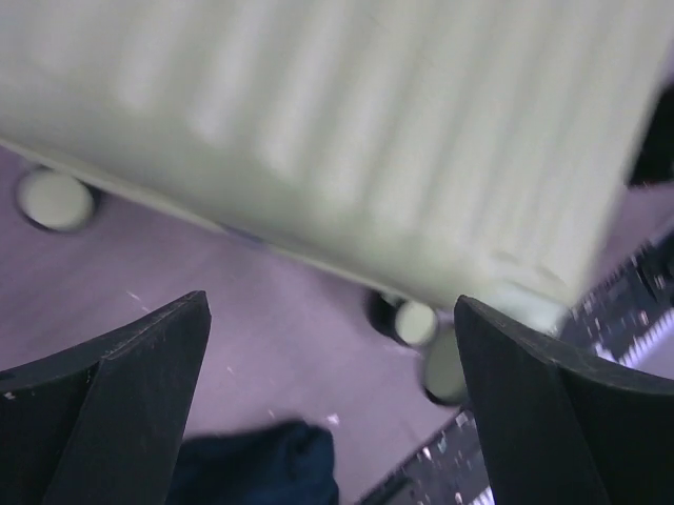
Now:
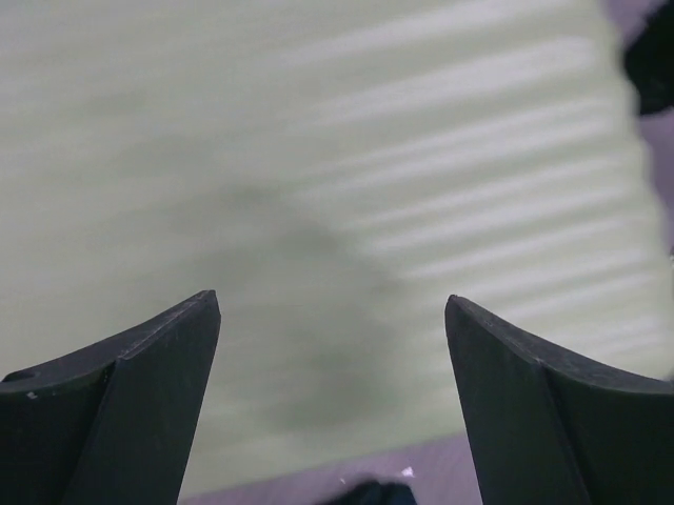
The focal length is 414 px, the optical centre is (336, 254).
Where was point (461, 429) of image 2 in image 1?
[391, 392]
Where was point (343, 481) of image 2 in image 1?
[272, 414]
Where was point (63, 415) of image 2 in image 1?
on the gripper
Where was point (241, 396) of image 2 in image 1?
hidden
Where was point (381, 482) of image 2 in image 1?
[308, 423]
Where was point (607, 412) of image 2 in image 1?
on the gripper
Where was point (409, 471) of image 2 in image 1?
[334, 418]
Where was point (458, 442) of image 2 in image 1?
[385, 402]
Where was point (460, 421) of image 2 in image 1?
[393, 384]
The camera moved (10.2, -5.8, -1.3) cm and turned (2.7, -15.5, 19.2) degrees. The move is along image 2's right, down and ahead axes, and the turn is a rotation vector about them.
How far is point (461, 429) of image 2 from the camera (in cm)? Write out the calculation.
Same point in image 1: (391, 392)
Lens distortion: small
Corrected for the turn = (391, 392) rotated by (-2.7, 15.5, -19.2) degrees = (565, 379)
Parallax in x = 565 - 461 = 104 px
Pixels from centre = 565 - 336 = 229 px
Depth = (focal length × move right - pixels from centre × move ahead) / parallax = (414 × 10.2 - 229 × (-1.3)) / 104 = (4222.8 - (-297.7)) / 104 = 4520.5 / 104 = 43.5 cm
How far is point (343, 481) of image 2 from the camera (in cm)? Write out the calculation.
Same point in image 1: (272, 414)
Lens distortion: small
Corrected for the turn = (272, 414) rotated by (-2.7, 15.5, -19.2) degrees = (444, 432)
Parallax in x = 444 - 343 = 101 px
Pixels from centre = 444 - 336 = 108 px
Depth = (focal length × move right - pixels from centre × move ahead) / parallax = (414 × 10.2 - 108 × (-1.3)) / 101 = (4222.8 - (-140.4)) / 101 = 4363.2 / 101 = 43.2 cm
